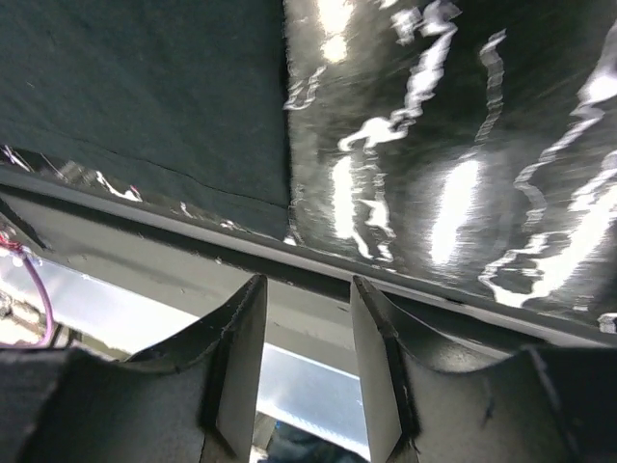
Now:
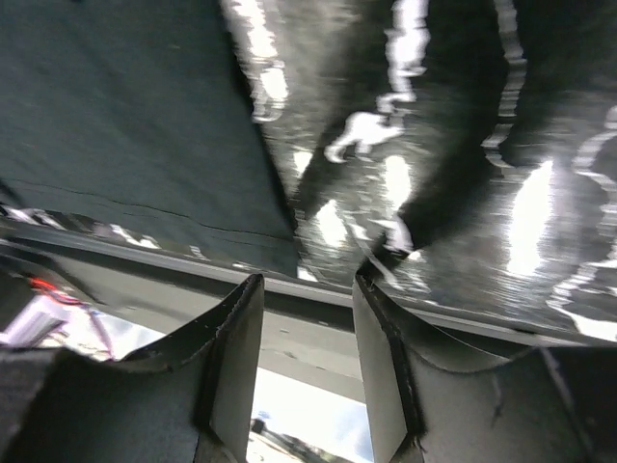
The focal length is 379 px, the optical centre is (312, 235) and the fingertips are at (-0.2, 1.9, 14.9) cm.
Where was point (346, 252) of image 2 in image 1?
[331, 223]
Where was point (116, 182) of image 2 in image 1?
[121, 135]
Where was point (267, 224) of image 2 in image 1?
[268, 192]
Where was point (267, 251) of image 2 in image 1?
[260, 215]
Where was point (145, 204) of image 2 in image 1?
[146, 159]
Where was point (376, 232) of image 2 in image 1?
[362, 209]
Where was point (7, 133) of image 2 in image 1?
[9, 70]
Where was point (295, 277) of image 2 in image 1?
[278, 240]
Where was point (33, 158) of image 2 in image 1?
[30, 98]
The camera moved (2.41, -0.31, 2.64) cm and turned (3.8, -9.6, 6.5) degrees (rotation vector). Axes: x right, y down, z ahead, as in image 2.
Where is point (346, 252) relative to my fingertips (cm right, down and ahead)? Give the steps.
Same point in image 1: (331, 223)
Lens distortion: small
With the camera's turn undone = (331, 223) rotated by (-3.8, 9.6, -6.5) degrees = (396, 242)
Disparity in x = 396 - 346 = 50 px
Pixels from centre = 396 - 312 = 84 px
Depth = (focal length * move right - pixels from centre * move ahead) / disparity = (379 * 2.41 - 84 * 2.64) / 50 = (913.39 - 221.76) / 50 = 691.63 / 50 = 13.8 cm
Right of the camera = (x - centre x) * depth / focal length = (346 - 312) * 13.8 / 379 = 1.2 cm
Down from the camera = (y - centre y) * depth / focal length = (252 - 235) * 13.8 / 379 = 0.6 cm
From the fingertips = (right, down, depth) - fingertips = (1.2, 0.6, 13.8) - (-0.2, 1.9, 14.9) = (1.4, -1.3, -1.1) cm
Between the fingers? maybe
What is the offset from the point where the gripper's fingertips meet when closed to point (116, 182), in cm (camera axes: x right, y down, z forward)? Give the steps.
Same point in image 1: (121, 135)
Lens distortion: small
With the camera's turn undone = (121, 135) rotated by (-3.8, 9.6, -6.5) degrees = (189, 184)
Disparity in x = 189 - 116 = 73 px
Pixels from centre = 189 - 312 = -123 px
Depth = (focal length * move right - pixels from centre * move ahead) / disparity = (379 * 2.41 - (-123) * 2.64) / 73 = (913.39 - (-324.72)) / 73 = 1238.11 / 73 = 17.0 cm
Right of the camera = (x - centre x) * depth / focal length = (116 - 312) * 17.0 / 379 = -8.8 cm
Down from the camera = (y - centre y) * depth / focal length = (182 - 235) * 17.0 / 379 = -2.4 cm
From the fingertips = (right, down, depth) - fingertips = (-8.8, -2.4, 17.0) - (-0.2, 1.9, 14.9) = (-8.6, -4.3, 2.1) cm
Between the fingers? no
